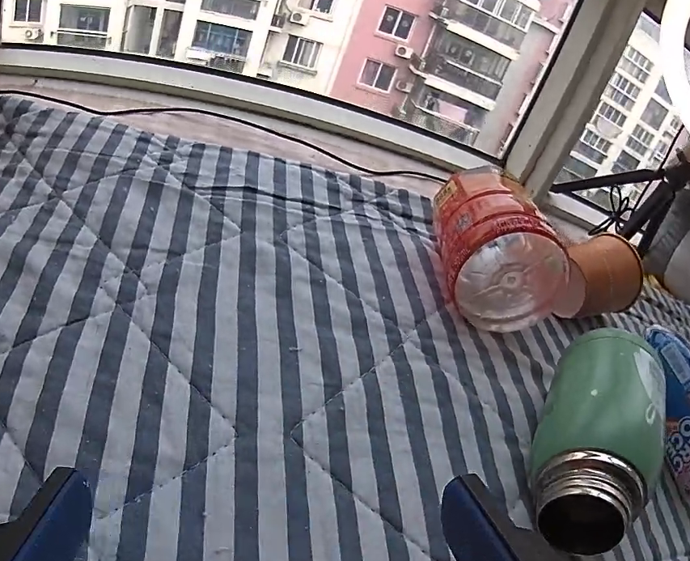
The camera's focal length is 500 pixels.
closest to lens, the surface at (250, 139) or the surface at (18, 449): the surface at (18, 449)
closest to lens, the surface at (528, 227) or the surface at (388, 228): the surface at (528, 227)
closest to lens, the surface at (192, 116) or the surface at (587, 410): the surface at (587, 410)
the surface at (94, 89) camera depth: 44.9 cm
